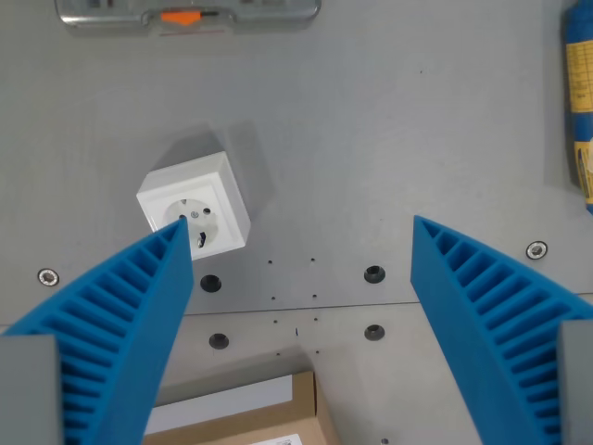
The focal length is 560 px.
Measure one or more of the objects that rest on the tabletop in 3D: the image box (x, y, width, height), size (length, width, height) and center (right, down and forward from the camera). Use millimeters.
white power socket: [137, 152, 113, 109], [64, 61, 50], [-73, -14, 420] mm

